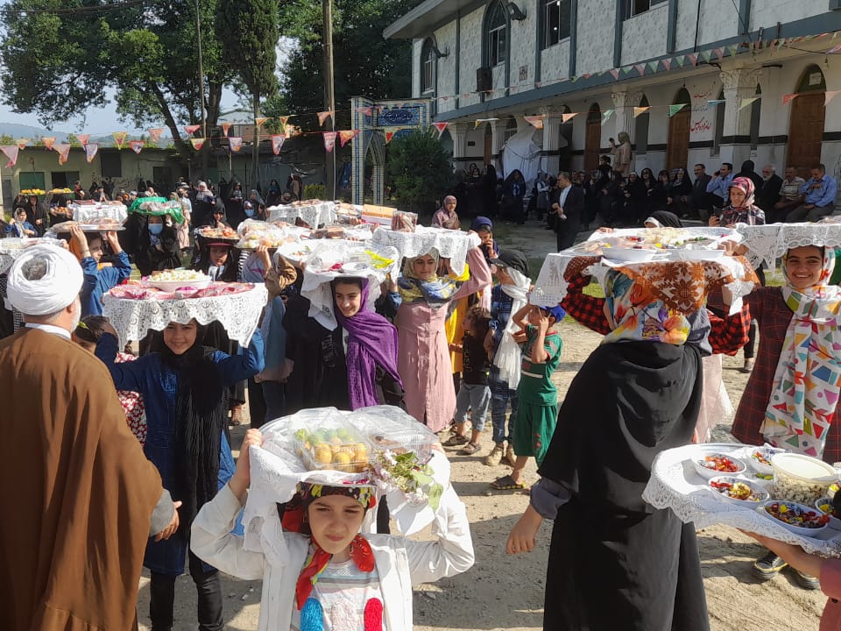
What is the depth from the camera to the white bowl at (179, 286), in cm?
369.3
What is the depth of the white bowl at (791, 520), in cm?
201.0
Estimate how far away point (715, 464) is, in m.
2.268
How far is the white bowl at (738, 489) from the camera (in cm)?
214.5
